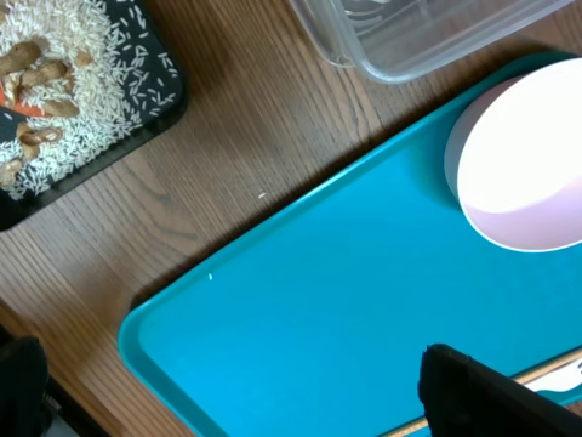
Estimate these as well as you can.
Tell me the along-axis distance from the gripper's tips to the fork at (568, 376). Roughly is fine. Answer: approximately 18 centimeters
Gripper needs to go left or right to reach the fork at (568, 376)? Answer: right
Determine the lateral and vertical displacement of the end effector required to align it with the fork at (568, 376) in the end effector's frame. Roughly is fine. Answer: right 30 centimeters; down 21 centimeters
